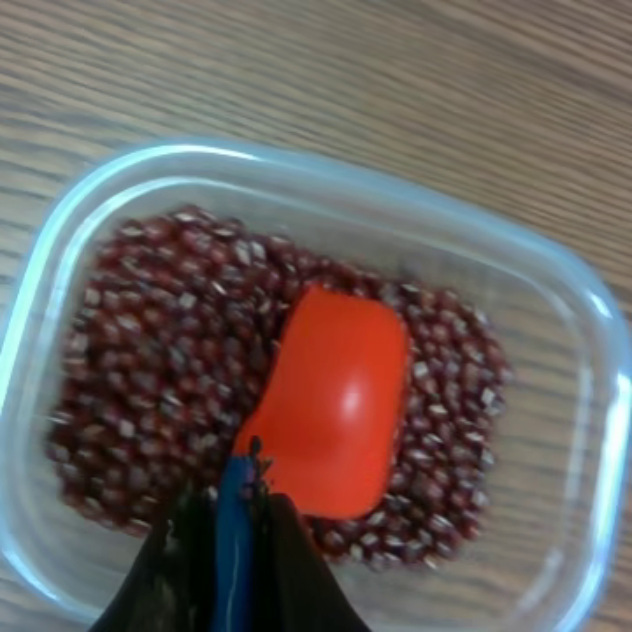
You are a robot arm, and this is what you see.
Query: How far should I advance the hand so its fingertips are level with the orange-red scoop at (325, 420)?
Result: The orange-red scoop at (325, 420): 1.7 in.
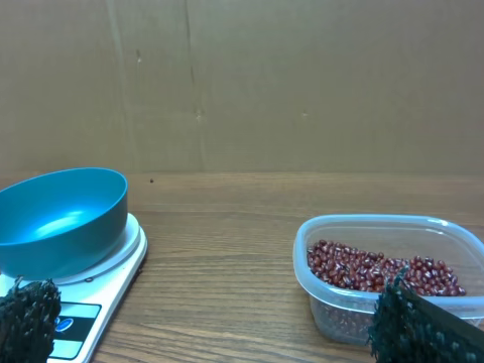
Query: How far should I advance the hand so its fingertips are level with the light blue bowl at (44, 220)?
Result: The light blue bowl at (44, 220): 11.3 in.
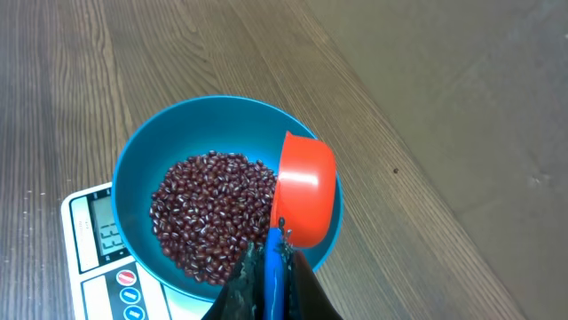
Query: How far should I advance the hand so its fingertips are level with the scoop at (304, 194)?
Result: The scoop at (304, 194): 2.1 in.
